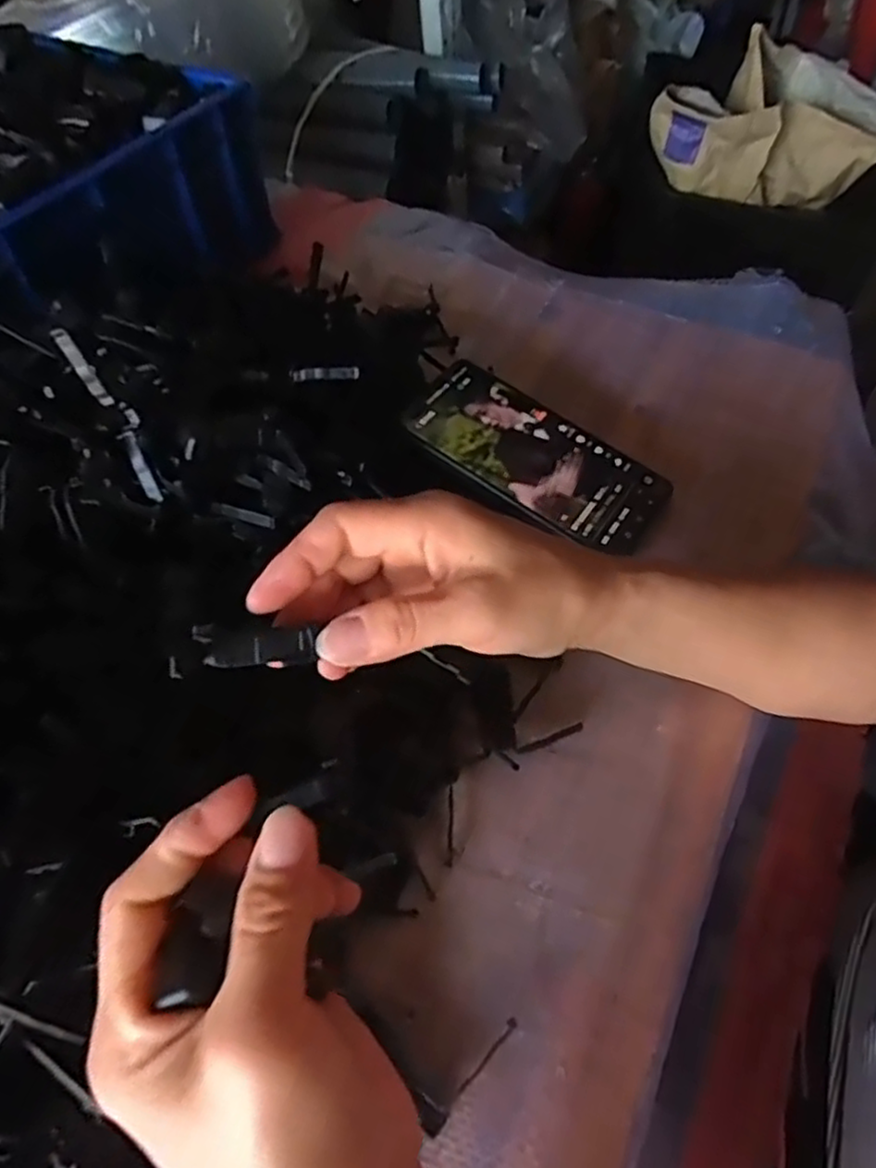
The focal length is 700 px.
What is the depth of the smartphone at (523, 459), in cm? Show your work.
Edge pixels: (422, 400), (647, 536)
Physical span parallel to the image plane ≈ 16.2 cm
Span in the image = sqrt((647 - 422)^2 + (536 - 400)^2) = 263 px
Depth = focal length * physical span / span in the image = 700 * 16.2 / 263 = 43.1 cm
